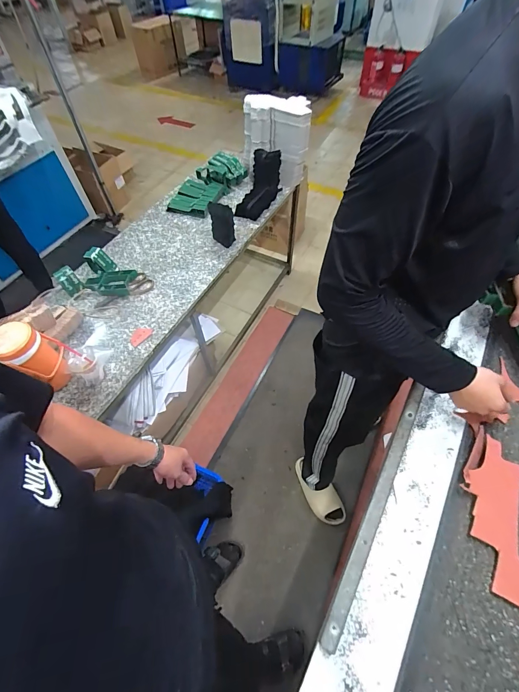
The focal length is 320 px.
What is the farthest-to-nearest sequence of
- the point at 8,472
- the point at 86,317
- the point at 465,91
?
the point at 86,317 > the point at 465,91 > the point at 8,472

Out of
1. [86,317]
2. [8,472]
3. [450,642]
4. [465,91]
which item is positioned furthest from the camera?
[86,317]

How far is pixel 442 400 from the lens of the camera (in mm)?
685

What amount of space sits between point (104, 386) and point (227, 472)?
68.0 cm

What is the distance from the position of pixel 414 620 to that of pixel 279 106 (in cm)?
169.5

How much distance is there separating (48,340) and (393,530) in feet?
3.366

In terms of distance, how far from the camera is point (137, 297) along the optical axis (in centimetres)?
123.6

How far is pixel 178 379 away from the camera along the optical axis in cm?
143.1

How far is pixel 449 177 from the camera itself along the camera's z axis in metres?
0.363

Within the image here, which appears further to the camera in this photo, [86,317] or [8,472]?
[86,317]

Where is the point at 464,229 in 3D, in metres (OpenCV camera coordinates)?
(0.272, -0.155, 0.429)

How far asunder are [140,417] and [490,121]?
1260 millimetres

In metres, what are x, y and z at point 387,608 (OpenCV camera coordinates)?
(0.201, 0.410, 0.504)

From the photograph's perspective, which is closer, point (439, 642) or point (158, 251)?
point (439, 642)

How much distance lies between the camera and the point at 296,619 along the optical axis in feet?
3.616

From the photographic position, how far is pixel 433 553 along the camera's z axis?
0.525m

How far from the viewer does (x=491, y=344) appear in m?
0.727

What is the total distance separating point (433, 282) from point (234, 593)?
4.114 feet

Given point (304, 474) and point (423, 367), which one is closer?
point (423, 367)

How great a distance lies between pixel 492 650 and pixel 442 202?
0.607m

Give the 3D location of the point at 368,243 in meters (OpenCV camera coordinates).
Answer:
(0.143, -0.135, 0.423)

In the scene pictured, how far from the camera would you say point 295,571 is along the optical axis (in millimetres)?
1203

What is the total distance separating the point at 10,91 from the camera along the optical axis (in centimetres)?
147.9
